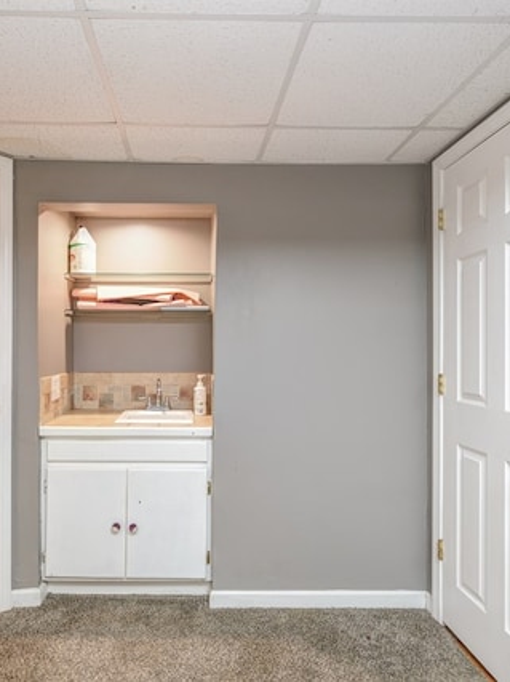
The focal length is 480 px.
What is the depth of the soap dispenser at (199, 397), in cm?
276.2
